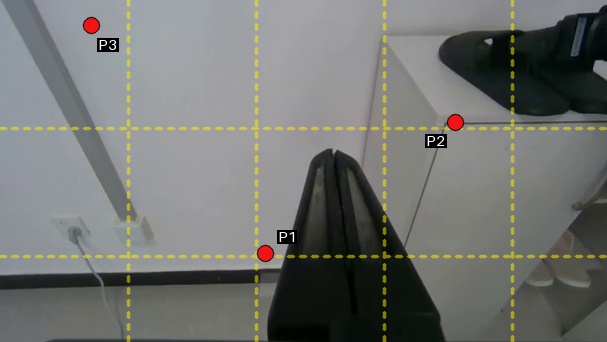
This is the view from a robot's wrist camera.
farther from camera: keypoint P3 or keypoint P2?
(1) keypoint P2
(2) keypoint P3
2
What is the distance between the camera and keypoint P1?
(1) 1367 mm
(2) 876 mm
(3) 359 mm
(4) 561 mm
2
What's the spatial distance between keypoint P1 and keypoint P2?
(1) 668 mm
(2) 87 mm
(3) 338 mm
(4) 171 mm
1
